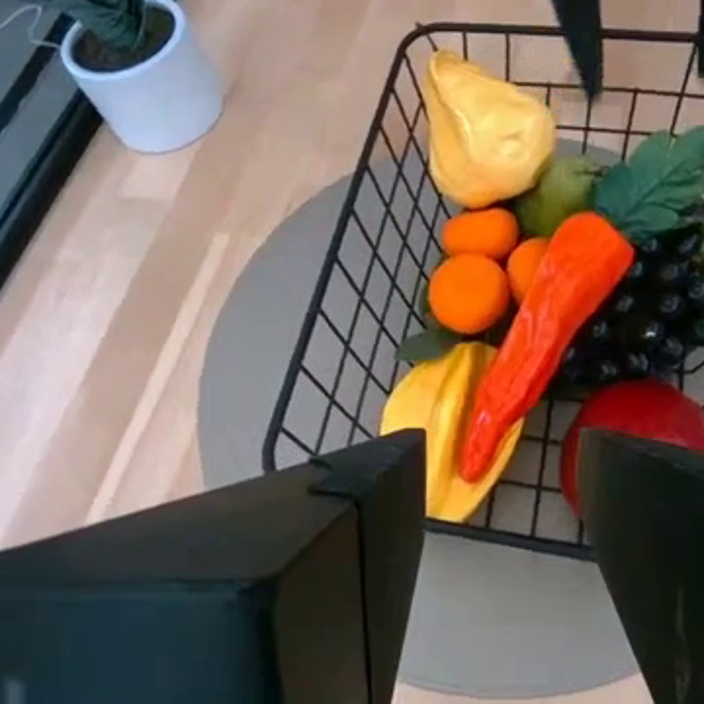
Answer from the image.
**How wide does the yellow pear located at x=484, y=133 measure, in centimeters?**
8.0 cm

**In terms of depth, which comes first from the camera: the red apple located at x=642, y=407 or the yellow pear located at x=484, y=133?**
the red apple

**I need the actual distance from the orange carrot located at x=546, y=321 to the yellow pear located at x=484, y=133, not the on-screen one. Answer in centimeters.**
11.7 cm

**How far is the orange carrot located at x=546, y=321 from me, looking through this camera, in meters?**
0.303 m

